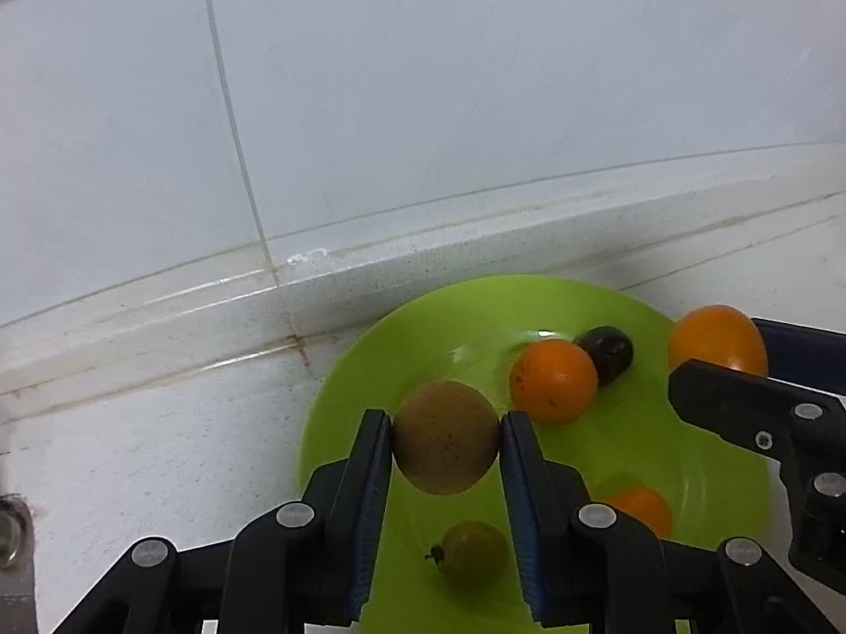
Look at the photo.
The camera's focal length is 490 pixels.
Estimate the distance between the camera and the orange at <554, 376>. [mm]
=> 205 mm
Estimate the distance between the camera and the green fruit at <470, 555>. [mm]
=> 164 mm
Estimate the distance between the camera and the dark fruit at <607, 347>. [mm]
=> 229 mm
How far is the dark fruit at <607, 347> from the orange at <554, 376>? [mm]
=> 42 mm
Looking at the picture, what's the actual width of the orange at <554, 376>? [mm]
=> 40 mm
